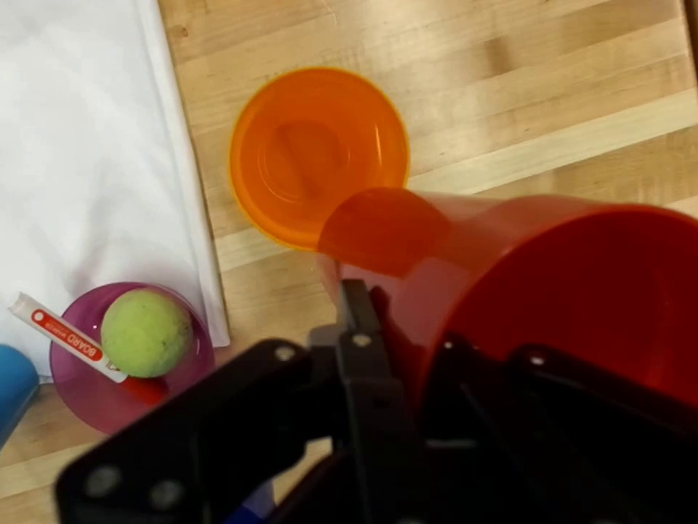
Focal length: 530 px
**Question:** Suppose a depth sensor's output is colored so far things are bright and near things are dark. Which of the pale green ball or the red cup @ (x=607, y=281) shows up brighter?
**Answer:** the pale green ball

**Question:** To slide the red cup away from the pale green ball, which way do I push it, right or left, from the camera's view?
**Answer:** right

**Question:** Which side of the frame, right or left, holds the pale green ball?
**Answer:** left

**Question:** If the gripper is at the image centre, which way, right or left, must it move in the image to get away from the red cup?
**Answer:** left

